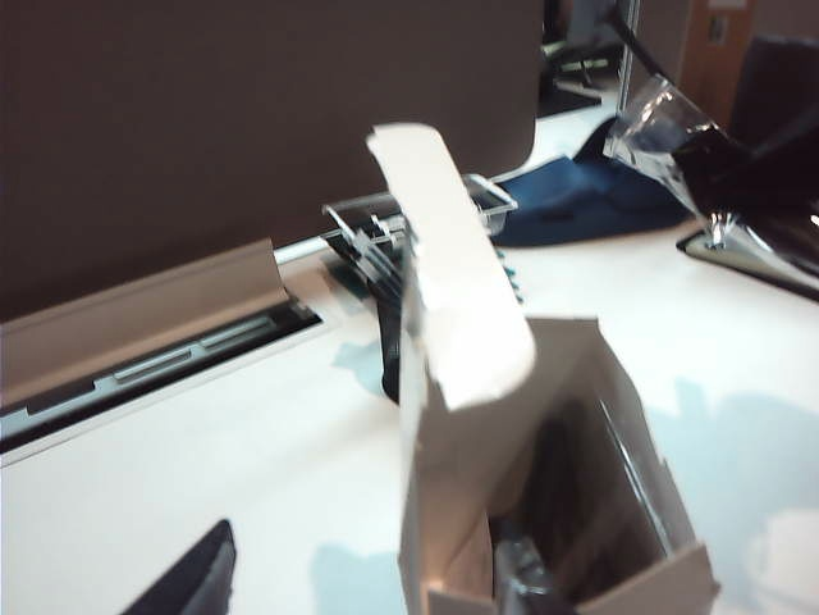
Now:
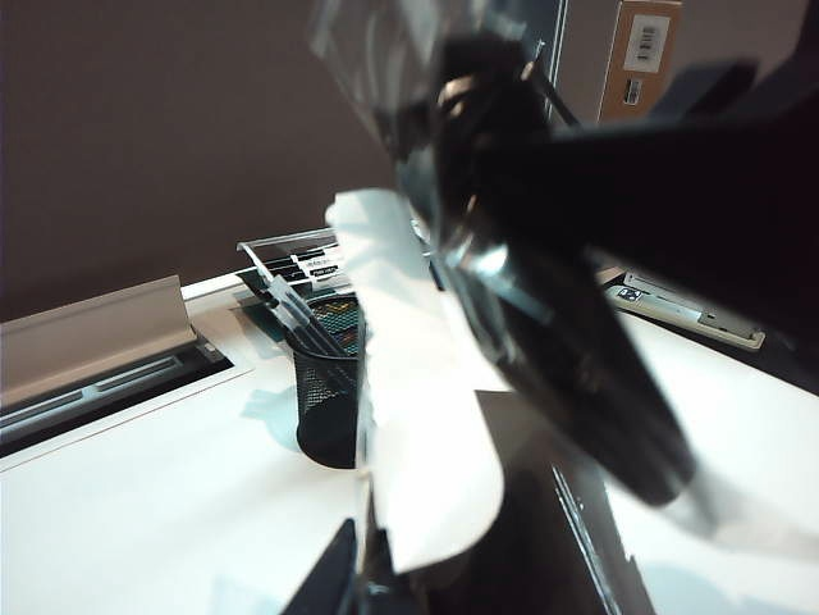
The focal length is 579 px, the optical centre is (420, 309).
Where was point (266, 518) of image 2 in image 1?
[357, 455]
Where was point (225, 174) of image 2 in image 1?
[307, 142]
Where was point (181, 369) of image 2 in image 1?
[274, 328]
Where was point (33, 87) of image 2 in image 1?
[134, 67]
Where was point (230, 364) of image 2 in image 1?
[320, 320]
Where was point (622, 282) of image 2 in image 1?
[710, 232]
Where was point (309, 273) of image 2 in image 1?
[388, 233]
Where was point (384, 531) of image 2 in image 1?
moved
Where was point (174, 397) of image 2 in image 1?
[269, 351]
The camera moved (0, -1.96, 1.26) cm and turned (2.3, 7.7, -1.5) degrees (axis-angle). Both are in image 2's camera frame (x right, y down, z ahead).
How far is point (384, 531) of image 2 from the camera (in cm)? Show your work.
Same point in image 1: it moved, so can't triangulate
Estimated depth ~ 9.0 cm
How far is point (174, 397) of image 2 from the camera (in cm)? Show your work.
Same point in image 1: (269, 351)
Lens distortion: small
Without the rotation = (269, 351) rotated by (-2.3, -7.7, 1.5) degrees = (180, 372)
Disparity in y = 372 - 397 = -25 px
Pixels from centre = 372 - 309 = 63 px
Depth = (focal length * move down - pixels from centre * move ahead) / disparity = (579 * (-1.96) - 63 * 1.26) / (-25) = (-1134.84 - 79.38) / (-25) = -1214.22 / (-25) = 48.6 cm
